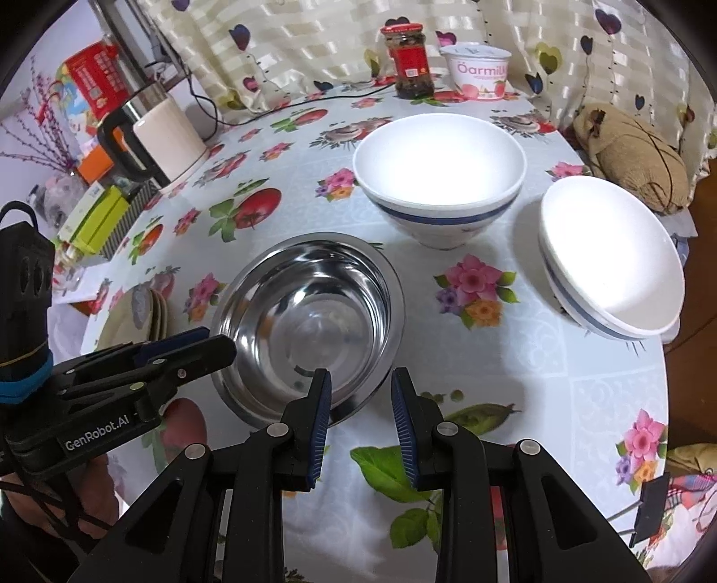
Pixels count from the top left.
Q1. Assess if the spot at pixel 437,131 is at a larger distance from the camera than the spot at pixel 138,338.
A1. No.

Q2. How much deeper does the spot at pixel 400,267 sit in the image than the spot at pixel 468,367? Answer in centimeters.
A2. Approx. 4.6 centimeters.

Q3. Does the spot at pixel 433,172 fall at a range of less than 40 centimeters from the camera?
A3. Yes.

